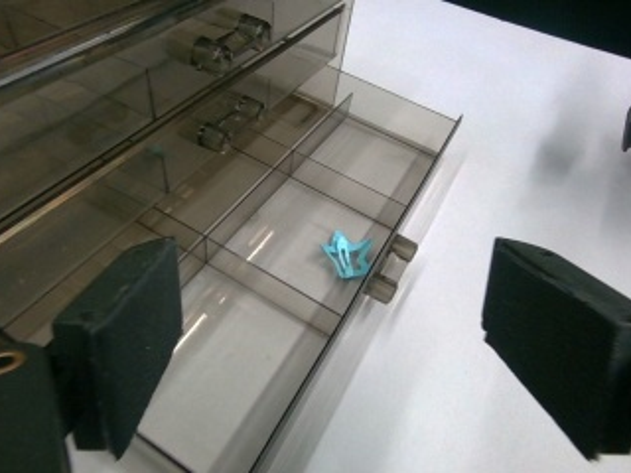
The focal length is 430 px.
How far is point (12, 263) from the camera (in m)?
0.115
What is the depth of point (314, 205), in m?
0.222
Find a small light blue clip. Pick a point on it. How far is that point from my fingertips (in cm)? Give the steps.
Where the fingertips would meet: pixel (332, 265), depth ≈ 11.4 cm
Small light blue clip: pixel (348, 255), depth ≈ 19.9 cm
Ahead = object depth - fingertip depth = 19.9 - 11.4 = 8.5 cm
Right of the fingertips ≈ 1.5 cm
Down from the fingertips ≈ 0.1 cm
Total distance = √(ahead² + right² + down²) = √(8.5² + 1.5² + 0.1²) = 8.6 cm
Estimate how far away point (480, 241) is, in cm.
22.1
